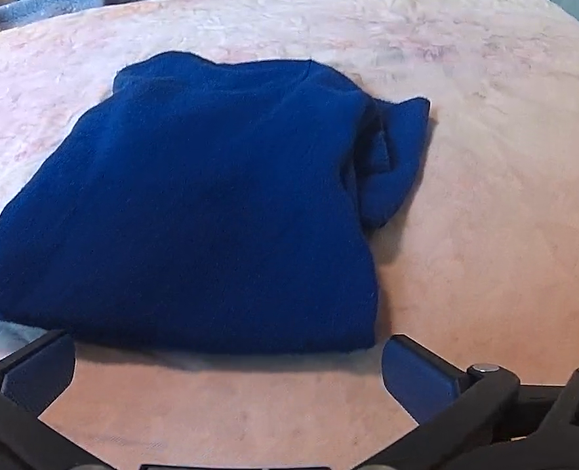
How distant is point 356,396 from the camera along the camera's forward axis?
0.189 meters

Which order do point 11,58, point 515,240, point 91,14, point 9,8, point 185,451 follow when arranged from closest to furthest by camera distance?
point 185,451 → point 515,240 → point 11,58 → point 91,14 → point 9,8

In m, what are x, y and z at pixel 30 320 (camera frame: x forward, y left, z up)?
(0.210, 0.124, -0.043)

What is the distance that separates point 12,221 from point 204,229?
113 millimetres

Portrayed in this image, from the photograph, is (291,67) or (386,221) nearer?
(386,221)

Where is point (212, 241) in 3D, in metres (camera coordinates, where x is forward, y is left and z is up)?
(0.225, 0.036, -0.003)

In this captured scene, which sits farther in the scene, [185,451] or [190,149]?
[190,149]

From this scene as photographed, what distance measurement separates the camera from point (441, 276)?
231mm

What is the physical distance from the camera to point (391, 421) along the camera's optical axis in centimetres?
17.8

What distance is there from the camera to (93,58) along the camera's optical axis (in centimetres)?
53.9

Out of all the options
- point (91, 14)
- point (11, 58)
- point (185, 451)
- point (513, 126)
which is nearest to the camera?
point (185, 451)

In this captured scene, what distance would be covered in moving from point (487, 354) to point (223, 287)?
0.119 m

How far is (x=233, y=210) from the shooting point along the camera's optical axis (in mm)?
235

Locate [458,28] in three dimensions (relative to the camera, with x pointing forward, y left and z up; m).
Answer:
(0.492, -0.195, 0.228)

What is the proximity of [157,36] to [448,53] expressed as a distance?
36.2 cm

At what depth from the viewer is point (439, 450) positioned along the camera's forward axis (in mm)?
66

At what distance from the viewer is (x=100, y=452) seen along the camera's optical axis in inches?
6.84

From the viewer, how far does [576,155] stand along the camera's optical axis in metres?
0.296

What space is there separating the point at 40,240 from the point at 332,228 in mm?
149

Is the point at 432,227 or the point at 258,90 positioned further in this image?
the point at 258,90

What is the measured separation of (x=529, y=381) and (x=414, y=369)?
0.099m

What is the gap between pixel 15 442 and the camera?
0.193 ft

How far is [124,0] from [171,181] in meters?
0.973
